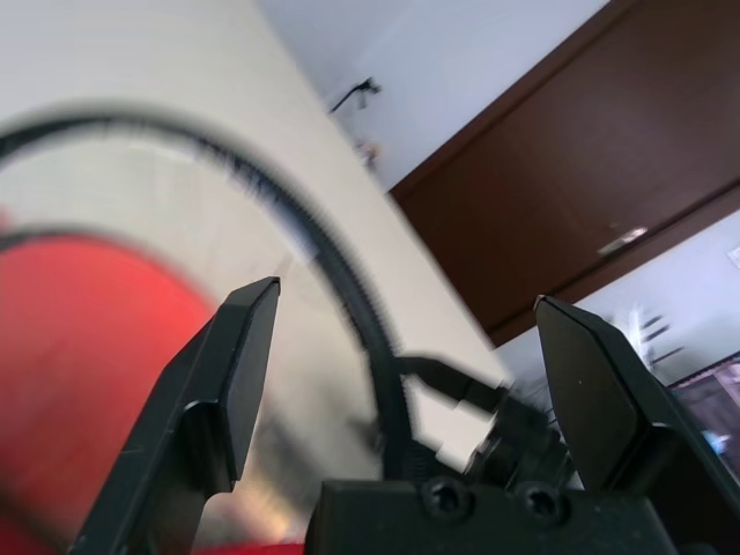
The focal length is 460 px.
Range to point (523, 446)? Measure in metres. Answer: 0.250 metres
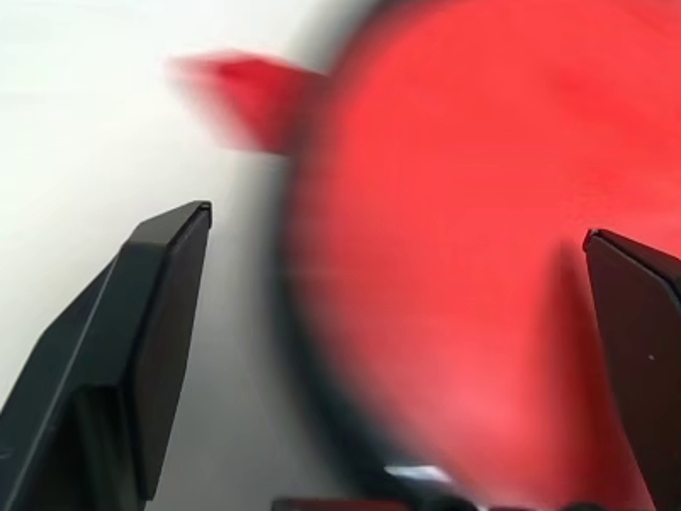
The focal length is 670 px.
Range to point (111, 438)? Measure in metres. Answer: 0.085 metres
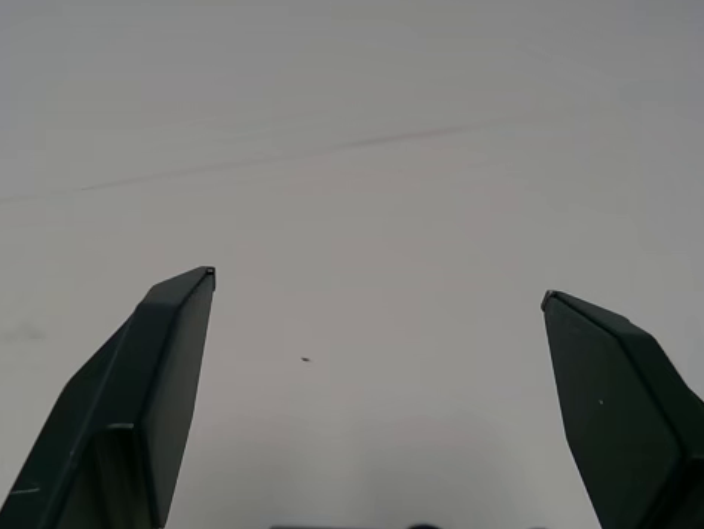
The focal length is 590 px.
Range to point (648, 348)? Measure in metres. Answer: 0.099 metres
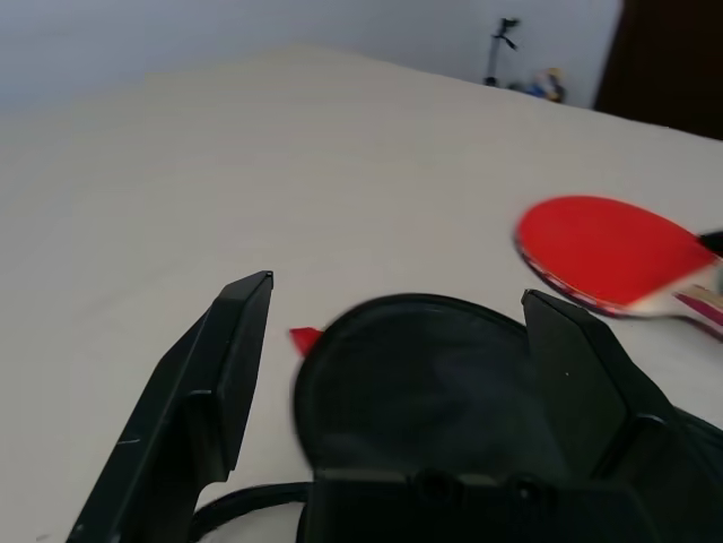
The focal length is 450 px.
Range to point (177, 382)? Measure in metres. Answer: 0.079 metres
